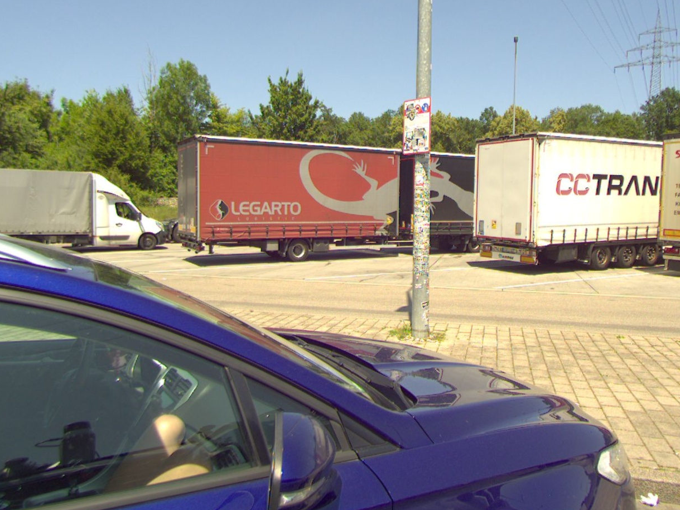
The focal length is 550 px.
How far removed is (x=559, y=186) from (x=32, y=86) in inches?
1978

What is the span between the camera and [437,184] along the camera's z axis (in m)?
22.0

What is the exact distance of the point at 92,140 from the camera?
36.6 meters

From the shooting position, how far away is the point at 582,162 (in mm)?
16598

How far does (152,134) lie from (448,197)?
31267 mm

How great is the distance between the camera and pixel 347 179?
19.9 m

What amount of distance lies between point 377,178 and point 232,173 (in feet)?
18.6

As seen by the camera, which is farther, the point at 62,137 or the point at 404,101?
the point at 62,137

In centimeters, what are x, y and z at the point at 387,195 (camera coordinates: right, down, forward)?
(180, -219, 2079)

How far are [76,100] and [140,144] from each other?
11345mm

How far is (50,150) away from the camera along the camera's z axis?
130 ft

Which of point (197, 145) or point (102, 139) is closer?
point (197, 145)

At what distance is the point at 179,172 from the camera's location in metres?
18.8

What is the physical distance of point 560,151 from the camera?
1606cm

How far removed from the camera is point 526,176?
15689 millimetres

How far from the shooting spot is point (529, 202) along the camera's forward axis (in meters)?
15.8

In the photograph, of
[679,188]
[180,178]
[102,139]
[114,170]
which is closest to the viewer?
[679,188]

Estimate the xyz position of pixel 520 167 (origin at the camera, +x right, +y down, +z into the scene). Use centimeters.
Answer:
(528, -247, 1595)

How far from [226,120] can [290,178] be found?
1034 inches

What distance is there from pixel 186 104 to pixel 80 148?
9.27m

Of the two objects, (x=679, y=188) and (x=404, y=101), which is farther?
(x=679, y=188)

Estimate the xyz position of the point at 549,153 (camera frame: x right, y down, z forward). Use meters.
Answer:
(6.14, -2.86, 15.86)

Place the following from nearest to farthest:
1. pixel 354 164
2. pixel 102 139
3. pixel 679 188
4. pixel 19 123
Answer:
1. pixel 679 188
2. pixel 354 164
3. pixel 102 139
4. pixel 19 123
